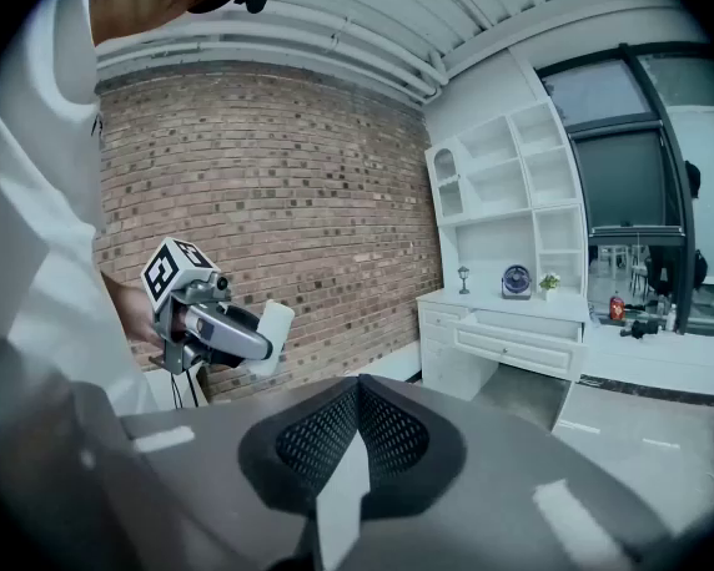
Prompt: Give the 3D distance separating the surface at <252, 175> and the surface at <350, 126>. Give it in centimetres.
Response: about 77.7 centimetres

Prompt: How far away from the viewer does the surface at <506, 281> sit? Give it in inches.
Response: about 35.2 inches

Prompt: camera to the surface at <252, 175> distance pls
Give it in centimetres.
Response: about 83.6 centimetres

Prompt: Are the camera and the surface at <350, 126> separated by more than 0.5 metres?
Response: yes

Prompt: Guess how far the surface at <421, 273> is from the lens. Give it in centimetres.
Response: about 150.0 centimetres

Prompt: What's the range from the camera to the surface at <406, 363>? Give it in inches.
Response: about 55.3 inches

